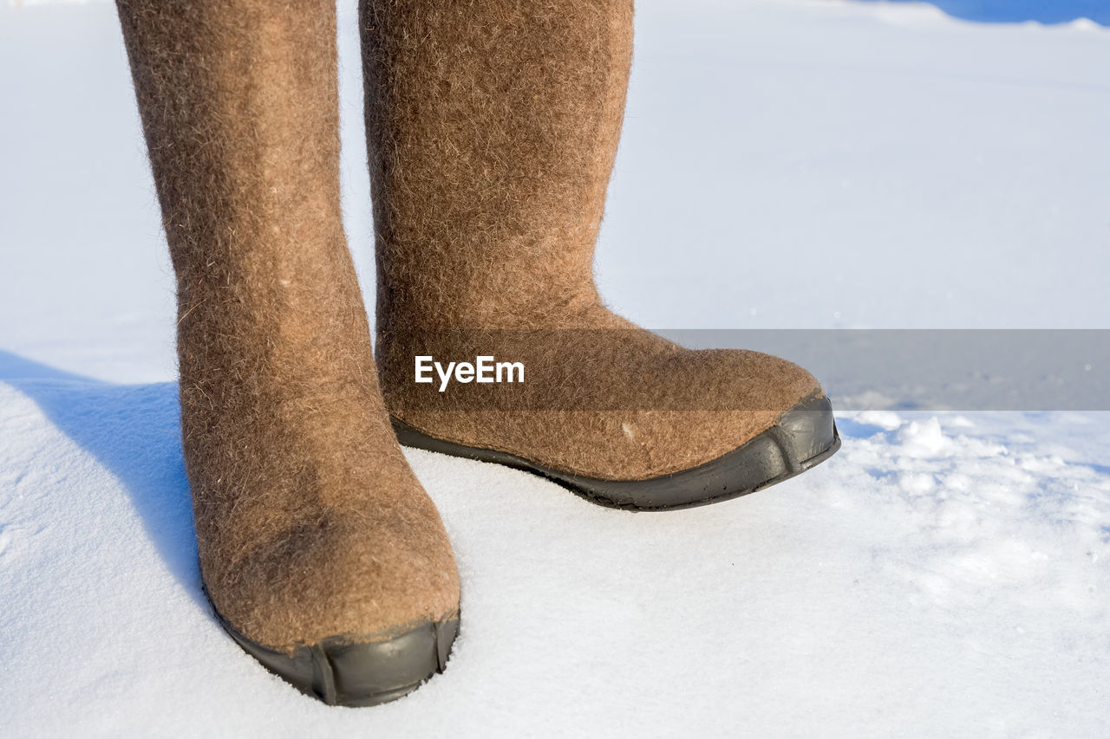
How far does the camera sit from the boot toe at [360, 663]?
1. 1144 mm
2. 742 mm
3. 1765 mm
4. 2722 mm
2
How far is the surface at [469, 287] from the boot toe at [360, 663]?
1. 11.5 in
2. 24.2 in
1
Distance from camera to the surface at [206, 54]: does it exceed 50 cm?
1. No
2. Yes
2
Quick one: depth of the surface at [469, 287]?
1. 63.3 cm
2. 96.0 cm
2
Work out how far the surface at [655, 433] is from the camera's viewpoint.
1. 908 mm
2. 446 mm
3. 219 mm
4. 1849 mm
1
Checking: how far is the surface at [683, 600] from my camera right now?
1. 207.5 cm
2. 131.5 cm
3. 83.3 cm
3
